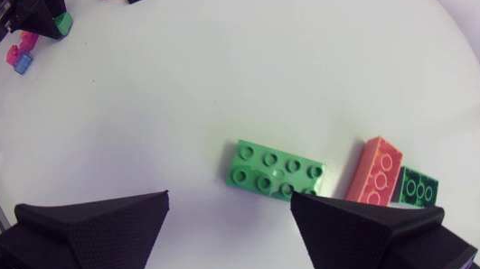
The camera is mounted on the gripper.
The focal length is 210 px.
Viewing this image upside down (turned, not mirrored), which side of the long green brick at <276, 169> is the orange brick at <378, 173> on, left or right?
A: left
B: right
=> A: left
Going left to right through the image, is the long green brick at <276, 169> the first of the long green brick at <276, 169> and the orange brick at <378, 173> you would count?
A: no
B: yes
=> B: yes
